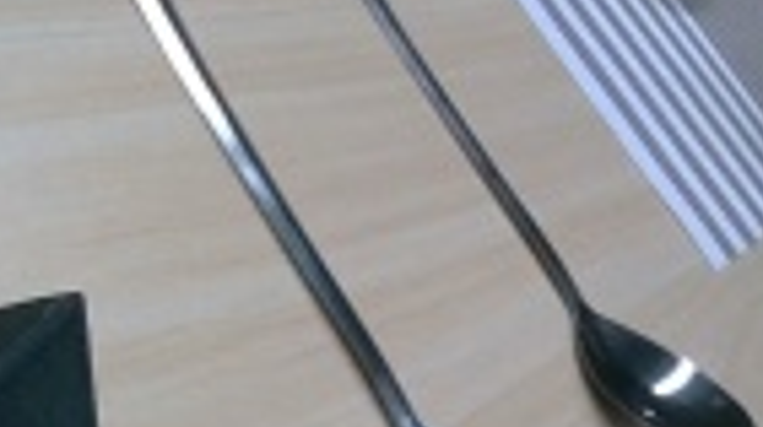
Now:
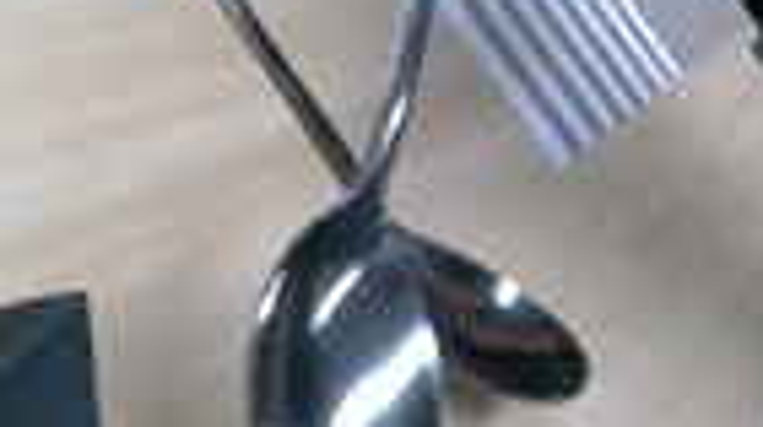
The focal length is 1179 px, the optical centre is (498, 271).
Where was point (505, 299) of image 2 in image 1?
[684, 374]
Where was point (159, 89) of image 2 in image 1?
[409, 194]
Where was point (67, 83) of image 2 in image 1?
[346, 188]
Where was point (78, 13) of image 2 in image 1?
[350, 134]
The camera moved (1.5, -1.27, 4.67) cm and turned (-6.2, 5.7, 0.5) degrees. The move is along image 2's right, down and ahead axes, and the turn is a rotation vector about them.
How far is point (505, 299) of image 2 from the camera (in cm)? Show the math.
In image 1: (684, 374)
Lens distortion: small
Corrected for the turn = (684, 374) rotated by (6.2, -5.7, -0.5) degrees = (565, 245)
Parallax in x = 565 - 505 = 60 px
Pixels from centre = 565 - 498 = 67 px
Depth = (focal length * move right - pixels from centre * move ahead) / parallax = (1179 * 1.5 - 67 * 4.67) / 60 = (1768.5 - 312.89) / 60 = 1455.61 / 60 = 24.3 cm
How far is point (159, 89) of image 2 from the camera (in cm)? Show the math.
In image 1: (409, 194)
Lens distortion: small
Corrected for the turn = (409, 194) rotated by (6.2, -5.7, -0.5) degrees = (286, 64)
Parallax in x = 286 - 159 = 127 px
Pixels from centre = 286 - 498 = -212 px
Depth = (focal length * move right - pixels from centre * move ahead) / parallax = (1179 * 1.5 - (-212) * 4.67) / 127 = (1768.5 - (-990.04)) / 127 = 2758.54 / 127 = 21.7 cm
